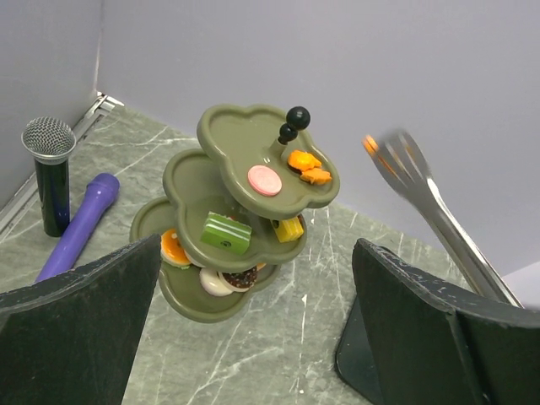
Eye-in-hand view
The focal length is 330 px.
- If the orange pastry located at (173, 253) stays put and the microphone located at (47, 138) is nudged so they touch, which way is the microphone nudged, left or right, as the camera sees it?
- right
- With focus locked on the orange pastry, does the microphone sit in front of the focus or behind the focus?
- in front of the focus
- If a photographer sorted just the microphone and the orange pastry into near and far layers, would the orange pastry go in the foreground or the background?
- the background
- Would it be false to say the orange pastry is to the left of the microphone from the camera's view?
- yes
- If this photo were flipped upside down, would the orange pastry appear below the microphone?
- no
